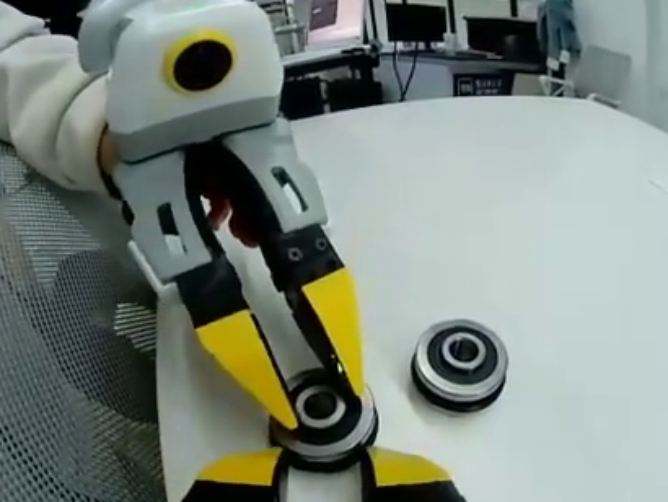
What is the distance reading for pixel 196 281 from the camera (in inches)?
4.62

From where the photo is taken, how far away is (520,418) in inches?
4.78

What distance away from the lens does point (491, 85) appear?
76.46 inches

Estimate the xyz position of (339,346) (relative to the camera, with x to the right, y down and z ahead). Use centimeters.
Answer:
(0.2, 3.4, 12.1)

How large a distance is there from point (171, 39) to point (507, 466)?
7.95 inches

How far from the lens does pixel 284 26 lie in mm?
3509

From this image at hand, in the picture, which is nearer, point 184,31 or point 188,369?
point 184,31

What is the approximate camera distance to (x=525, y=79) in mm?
1905

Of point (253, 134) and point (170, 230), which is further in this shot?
point (253, 134)

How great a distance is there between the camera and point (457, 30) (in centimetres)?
322.4

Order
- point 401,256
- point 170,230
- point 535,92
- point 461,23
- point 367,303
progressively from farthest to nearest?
point 461,23, point 535,92, point 401,256, point 367,303, point 170,230

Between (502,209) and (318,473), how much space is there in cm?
24.3

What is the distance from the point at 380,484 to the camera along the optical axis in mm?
75

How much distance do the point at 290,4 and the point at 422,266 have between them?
491.0 centimetres

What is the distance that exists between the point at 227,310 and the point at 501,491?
0.12 metres

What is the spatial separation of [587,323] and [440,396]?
4.34 inches

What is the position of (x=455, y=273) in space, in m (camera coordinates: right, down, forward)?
(0.075, 0.012, 0.206)

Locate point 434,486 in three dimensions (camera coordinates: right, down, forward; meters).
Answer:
(0.027, 0.059, 0.070)

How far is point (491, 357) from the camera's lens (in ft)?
0.43

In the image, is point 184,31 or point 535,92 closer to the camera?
point 184,31

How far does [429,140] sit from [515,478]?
1.298 feet

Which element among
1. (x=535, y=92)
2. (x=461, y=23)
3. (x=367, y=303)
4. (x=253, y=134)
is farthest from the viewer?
(x=461, y=23)

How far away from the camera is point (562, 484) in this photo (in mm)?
91
